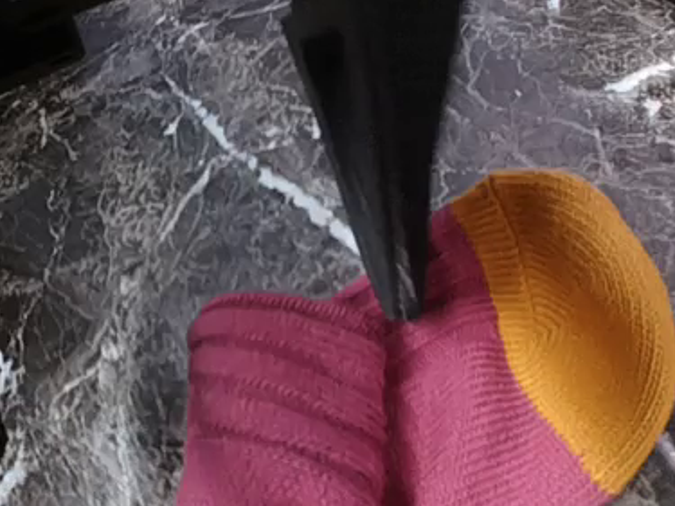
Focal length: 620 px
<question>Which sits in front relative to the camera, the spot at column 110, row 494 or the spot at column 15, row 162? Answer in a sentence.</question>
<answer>Weighing the spot at column 110, row 494 against the spot at column 15, row 162 for camera distance, the nearer is the spot at column 110, row 494.</answer>
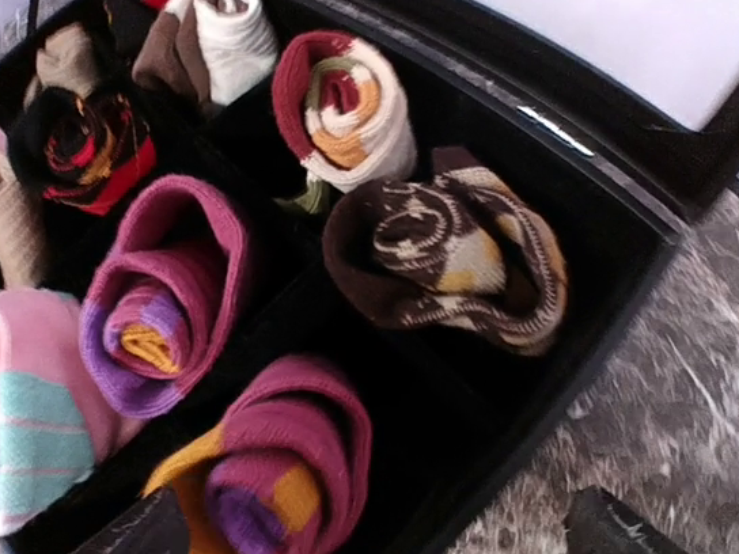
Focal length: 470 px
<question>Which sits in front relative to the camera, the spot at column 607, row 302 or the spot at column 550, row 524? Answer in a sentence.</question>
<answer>Weighing the spot at column 607, row 302 against the spot at column 550, row 524 for camera distance, the nearer is the spot at column 607, row 302.</answer>
